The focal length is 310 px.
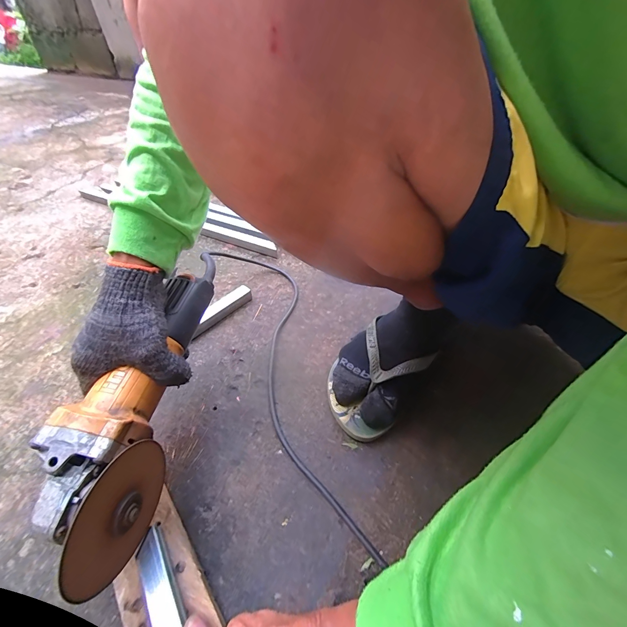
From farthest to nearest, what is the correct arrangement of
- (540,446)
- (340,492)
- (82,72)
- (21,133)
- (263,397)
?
1. (82,72)
2. (21,133)
3. (263,397)
4. (340,492)
5. (540,446)

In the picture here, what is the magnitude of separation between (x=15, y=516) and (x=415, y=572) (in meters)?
0.39

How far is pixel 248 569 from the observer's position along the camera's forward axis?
282mm

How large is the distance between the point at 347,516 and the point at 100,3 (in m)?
2.59

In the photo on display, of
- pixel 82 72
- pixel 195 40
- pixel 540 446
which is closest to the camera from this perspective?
pixel 195 40

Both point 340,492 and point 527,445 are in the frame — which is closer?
point 527,445

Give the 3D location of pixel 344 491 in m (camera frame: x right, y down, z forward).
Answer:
(0.033, 0.187, 0.326)

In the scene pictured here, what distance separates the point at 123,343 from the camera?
0.27 metres

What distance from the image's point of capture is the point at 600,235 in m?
0.25

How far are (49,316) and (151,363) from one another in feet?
1.23

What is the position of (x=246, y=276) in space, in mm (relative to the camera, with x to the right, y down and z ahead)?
(-125, -69, 579)

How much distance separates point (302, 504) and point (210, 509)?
0.307 feet

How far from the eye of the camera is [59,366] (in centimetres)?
44.4

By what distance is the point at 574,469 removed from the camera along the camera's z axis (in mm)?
144

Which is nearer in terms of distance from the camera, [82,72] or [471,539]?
[471,539]

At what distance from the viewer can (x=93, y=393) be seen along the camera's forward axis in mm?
271

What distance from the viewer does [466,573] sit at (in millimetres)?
154

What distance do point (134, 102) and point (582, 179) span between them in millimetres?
371

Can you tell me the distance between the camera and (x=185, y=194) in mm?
317

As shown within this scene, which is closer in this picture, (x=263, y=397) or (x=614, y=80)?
(x=614, y=80)

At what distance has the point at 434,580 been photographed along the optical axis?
168 millimetres

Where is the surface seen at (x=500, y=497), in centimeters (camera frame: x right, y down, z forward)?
(10.2, 10.0, 16.9)

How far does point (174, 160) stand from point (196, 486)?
0.33m
